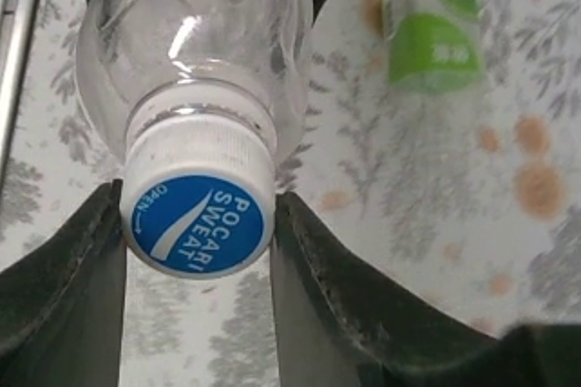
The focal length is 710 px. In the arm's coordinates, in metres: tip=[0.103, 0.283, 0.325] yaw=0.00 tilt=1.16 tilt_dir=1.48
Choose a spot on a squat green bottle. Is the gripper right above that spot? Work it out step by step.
Squat green bottle: at (433, 26)
Going straight down, the gripper lands at: (201, 204)
Offset right in the image ≈ 0.211 m
Offset up in the image ≈ 0.168 m
Image right, in the arm's axes = (cos(yaw), sin(yaw)) = (cos(0.00), sin(0.00)) = (1.000, 0.000)
Image up, in the arm's axes = (-sin(yaw), cos(yaw)) = (0.000, 1.000)
Move = offset right · image right + offset up · image up = 0.211 · (1.000, 0.000) + 0.168 · (0.000, 1.000) = (0.211, 0.168) m
Target = tip + move = (0.103, 0.283) + (0.211, 0.168) = (0.314, 0.451) m
Distance to move = √(0.211² + 0.168²) = 0.270 m
Lined up (within 0.02 m)? 0.270 ≥ 0.02, so no
